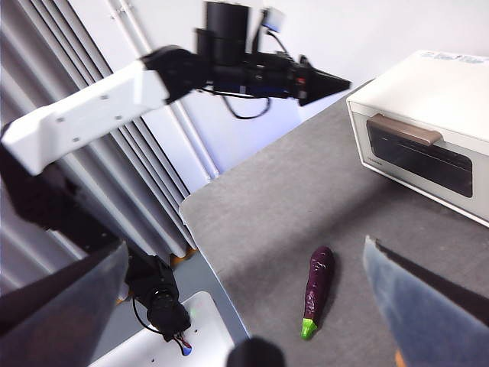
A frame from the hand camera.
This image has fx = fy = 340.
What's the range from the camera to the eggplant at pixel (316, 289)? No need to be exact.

Roughly 11 cm

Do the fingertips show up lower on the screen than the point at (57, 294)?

No

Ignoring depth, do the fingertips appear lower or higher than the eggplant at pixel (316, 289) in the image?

Higher

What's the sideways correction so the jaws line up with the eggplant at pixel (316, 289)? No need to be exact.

Right by 2 cm

